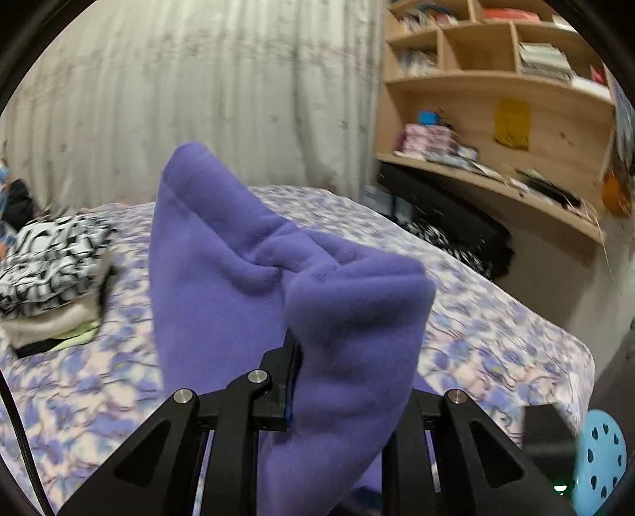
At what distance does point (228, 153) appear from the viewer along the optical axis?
3.736 ft

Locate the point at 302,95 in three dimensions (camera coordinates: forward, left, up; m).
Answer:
(1.079, 0.074, 0.943)

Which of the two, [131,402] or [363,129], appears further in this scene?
[363,129]

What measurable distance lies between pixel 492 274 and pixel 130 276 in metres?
1.311

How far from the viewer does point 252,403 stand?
0.220 ft

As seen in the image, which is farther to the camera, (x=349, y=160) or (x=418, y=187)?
(x=349, y=160)

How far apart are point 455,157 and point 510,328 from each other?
792mm

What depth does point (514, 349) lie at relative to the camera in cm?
31.3

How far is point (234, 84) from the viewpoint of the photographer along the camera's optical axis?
949 mm

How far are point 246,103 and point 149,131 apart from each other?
53.5 centimetres

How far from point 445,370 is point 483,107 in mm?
1222

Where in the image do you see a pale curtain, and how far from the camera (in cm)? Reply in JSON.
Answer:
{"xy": [218, 99], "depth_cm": 96.3}

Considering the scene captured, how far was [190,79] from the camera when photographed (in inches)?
33.22

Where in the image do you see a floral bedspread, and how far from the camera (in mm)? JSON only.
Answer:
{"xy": [496, 318], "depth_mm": 405}

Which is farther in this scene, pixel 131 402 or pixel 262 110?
pixel 262 110

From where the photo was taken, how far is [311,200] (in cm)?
101.8

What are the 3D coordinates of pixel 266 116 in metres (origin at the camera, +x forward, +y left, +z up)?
(1.099, 0.267, 0.816)

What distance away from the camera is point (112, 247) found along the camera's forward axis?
0.521 m

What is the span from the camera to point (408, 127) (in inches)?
43.86

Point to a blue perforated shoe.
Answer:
[601, 457]
